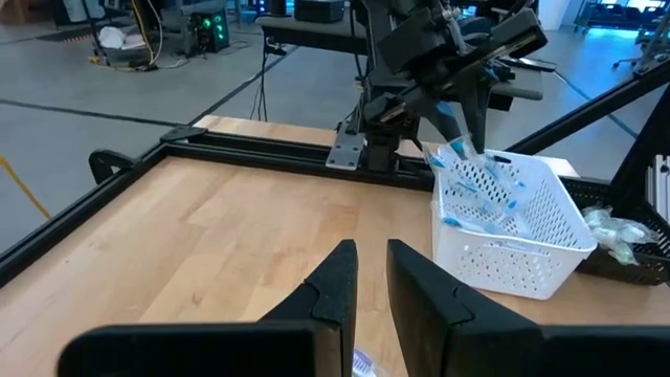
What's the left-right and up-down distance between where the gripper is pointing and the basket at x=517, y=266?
16.9 cm right and 13.0 cm down should do it.
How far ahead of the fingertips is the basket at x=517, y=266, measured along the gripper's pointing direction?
Around 19.6 cm to go.
